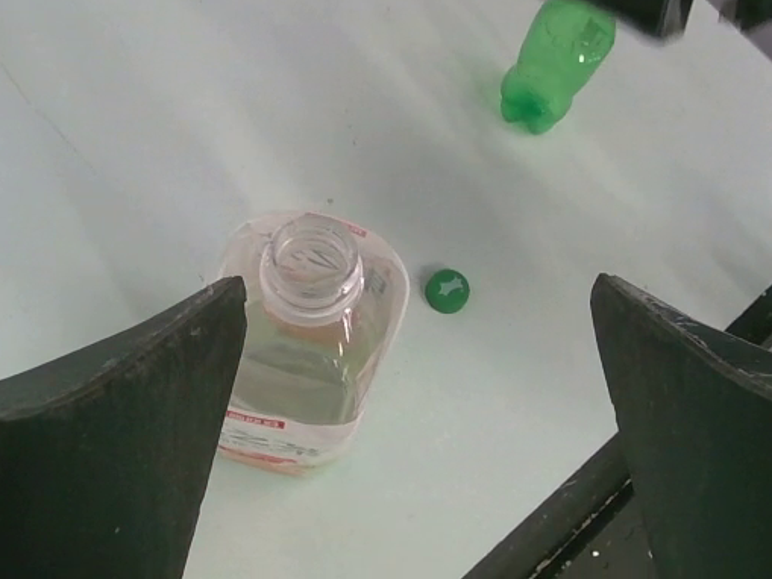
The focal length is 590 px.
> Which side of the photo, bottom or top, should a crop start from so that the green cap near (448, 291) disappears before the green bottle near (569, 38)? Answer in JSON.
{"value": "bottom"}
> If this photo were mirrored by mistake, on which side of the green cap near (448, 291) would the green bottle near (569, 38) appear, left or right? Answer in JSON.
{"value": "left"}
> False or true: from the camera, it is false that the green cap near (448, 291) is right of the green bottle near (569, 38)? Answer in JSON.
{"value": "true"}
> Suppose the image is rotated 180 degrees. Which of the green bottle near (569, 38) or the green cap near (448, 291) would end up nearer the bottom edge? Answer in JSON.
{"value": "the green bottle"}
